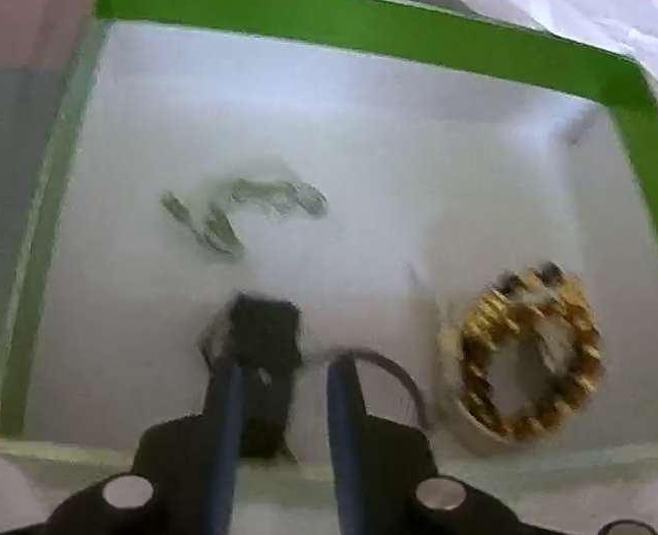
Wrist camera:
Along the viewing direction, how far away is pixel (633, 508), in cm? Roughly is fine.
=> 25 cm
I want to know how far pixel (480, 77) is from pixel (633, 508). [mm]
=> 228 mm
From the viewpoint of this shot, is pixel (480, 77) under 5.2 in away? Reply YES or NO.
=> NO
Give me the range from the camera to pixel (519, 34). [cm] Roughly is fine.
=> 28 cm
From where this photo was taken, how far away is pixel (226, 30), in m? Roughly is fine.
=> 0.27 m
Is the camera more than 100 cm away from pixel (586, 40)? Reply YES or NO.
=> NO
